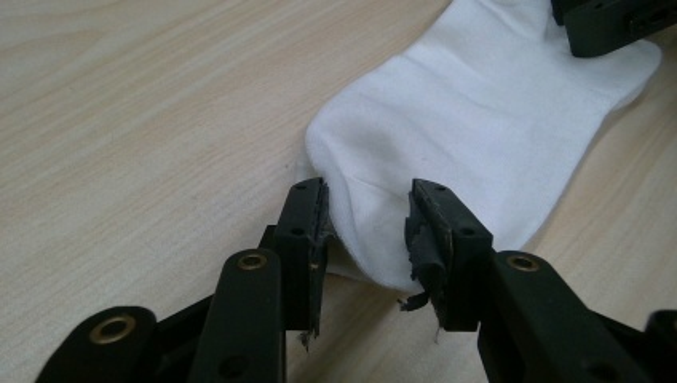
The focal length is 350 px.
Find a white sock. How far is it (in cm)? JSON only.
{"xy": [473, 115], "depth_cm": 13.1}
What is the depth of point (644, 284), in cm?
11.9
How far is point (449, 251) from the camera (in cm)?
7.2
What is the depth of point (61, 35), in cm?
13.9
